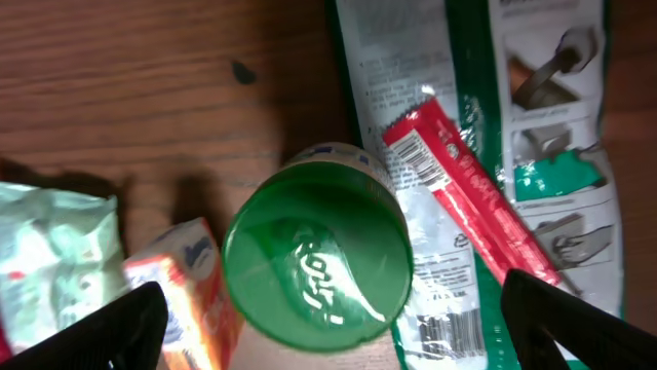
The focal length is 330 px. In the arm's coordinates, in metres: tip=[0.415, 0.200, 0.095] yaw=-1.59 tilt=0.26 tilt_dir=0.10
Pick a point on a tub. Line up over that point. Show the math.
Tub: at (319, 256)
Going straight down, the gripper lands at: (326, 281)
Offset right in the picture ≈ -0.002 m
Offset up in the picture ≈ 0.009 m
Picture right, in the arm's axes = (cos(yaw), sin(yaw)) = (cos(-1.59), sin(-1.59)) = (-0.019, -1.000)
Picture up, in the arm's axes = (-sin(yaw), cos(yaw)) = (1.000, -0.019)
Move = offset right × picture right + offset up × picture up = -0.002 × (-0.019, -1.000) + 0.009 × (1.000, -0.019) = (0.009, 0.002) m
Target = tip + move = (0.415, 0.200) + (0.009, 0.002) = (0.424, 0.202) m
Length of the move = √(0.009² + 0.002²) = 0.009 m
Already lined up (within 0.02 m)? 0.009 < 0.02, so yes
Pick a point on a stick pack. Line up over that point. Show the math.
Stick pack: at (467, 195)
Going straight down, the gripper lands at: (326, 281)
Offset right in the picture ≈ 0.070 m
Offset up in the picture ≈ 0.016 m
Picture right, in the arm's axes = (cos(yaw), sin(yaw)) = (cos(-1.59), sin(-1.59)) = (-0.019, -1.000)
Picture up, in the arm's axes = (-sin(yaw), cos(yaw)) = (1.000, -0.019)
Move = offset right × picture right + offset up × picture up = 0.070 × (-0.019, -1.000) + 0.016 × (1.000, -0.019) = (0.015, -0.070) m
Target = tip + move = (0.415, 0.200) + (0.015, -0.070) = (0.430, 0.130) m
Length of the move = √(0.015² + (-0.070)²) = 0.072 m
Already lined up (within 0.02 m)? 0.072 ≥ 0.02, so no
